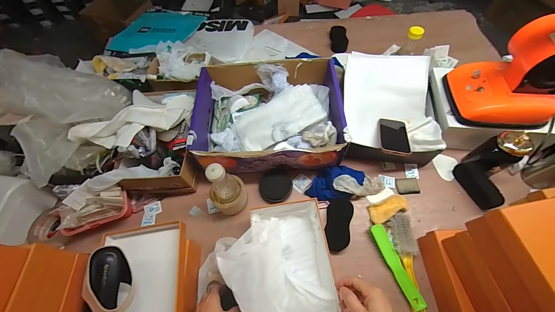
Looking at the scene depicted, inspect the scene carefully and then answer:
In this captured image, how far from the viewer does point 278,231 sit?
1.923ft

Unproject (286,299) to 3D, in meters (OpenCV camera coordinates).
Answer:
(0.020, 0.327, 0.533)

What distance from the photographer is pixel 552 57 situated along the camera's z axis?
476 millimetres

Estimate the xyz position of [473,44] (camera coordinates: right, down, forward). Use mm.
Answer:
(782, -442, 930)

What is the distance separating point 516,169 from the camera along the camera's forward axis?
0.64m

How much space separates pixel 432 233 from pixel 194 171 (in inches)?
24.38

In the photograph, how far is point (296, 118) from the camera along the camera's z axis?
0.68 meters

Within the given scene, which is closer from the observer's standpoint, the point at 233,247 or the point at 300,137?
the point at 233,247

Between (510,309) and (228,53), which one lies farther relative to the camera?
(228,53)

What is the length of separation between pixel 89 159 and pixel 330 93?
2.200 feet

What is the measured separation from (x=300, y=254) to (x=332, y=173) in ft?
0.75

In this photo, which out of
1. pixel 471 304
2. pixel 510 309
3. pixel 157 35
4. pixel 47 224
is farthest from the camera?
pixel 157 35

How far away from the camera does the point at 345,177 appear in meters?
0.62

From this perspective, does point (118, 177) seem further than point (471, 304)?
Yes

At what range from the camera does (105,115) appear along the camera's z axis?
2.203ft

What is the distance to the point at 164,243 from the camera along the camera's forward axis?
20.25 inches

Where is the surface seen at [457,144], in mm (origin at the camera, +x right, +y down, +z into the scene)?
(528, -34, 686)

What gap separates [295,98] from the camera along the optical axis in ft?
2.33

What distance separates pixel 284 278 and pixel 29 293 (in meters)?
0.44

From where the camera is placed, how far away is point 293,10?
6.490ft

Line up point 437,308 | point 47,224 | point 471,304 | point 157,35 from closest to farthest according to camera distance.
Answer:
point 471,304, point 437,308, point 47,224, point 157,35

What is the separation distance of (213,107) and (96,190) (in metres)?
0.38

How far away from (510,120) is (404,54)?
336mm
